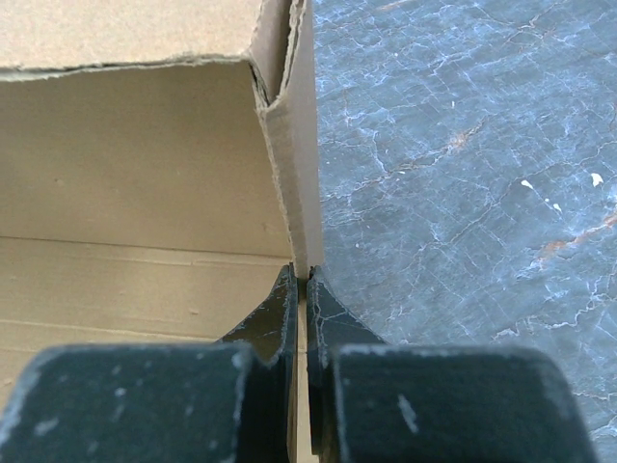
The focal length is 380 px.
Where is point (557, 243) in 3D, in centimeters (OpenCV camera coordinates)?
(16.1, 0.7, 24.1)

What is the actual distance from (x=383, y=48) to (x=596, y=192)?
20.4cm

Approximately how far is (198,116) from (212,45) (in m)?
0.073

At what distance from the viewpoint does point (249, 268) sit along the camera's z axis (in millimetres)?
241

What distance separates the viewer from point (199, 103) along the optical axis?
5.34 inches

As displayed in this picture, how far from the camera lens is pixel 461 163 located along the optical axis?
0.273 m

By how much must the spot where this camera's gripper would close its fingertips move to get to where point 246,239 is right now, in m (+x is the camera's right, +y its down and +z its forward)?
(-0.035, -0.013, 0.076)

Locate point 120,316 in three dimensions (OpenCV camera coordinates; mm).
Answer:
(-116, 52, 231)

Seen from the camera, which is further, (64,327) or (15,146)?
(64,327)

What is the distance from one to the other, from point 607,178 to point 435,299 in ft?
0.507

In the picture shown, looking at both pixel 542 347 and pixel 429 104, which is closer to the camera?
pixel 542 347

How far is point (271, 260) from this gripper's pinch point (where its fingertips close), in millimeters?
95

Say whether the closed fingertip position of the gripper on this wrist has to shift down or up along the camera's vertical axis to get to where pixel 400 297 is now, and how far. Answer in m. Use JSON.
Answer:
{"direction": "down", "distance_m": 0.023}

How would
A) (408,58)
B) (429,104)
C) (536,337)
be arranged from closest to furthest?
(536,337)
(429,104)
(408,58)

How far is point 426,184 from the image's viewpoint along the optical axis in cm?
26.7

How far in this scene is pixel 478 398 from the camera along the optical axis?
0.032 m

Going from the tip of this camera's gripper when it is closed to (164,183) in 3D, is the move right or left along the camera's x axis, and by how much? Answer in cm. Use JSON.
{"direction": "left", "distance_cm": 6.7}

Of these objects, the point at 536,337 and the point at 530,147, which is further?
the point at 530,147

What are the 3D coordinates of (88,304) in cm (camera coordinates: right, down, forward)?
(-13.8, 4.5, 23.4)

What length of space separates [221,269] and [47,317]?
4.38 inches

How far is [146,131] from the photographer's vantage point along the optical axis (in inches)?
5.94

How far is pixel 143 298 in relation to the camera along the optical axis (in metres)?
0.234

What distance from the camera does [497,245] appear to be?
0.798 ft

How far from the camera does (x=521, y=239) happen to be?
0.244 metres

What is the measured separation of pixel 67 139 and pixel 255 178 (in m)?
0.082

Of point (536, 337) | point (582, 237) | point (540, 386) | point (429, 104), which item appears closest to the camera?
point (540, 386)

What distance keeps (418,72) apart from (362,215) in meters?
0.147
